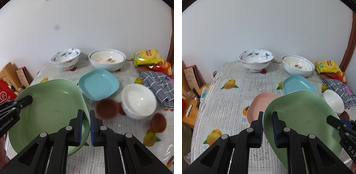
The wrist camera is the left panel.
Input: Kindly provide the distance between point 68,54 and the blue-patterned footed bowl at 65,57. [centimeters] A rough figure will do.
Output: Roughly 3 centimetres in a straight line.
Input: Point 58,116 nearer to the lens than the plain white bowl at 138,100? Write 1 for yes and 0 for no.
Output: 1
Input: Work out how much farther the blue plate at 99,83 lies from the camera than the speckled green plate at 52,111 does. [centimeters] A rough figure will do.
Output: By about 20 centimetres.
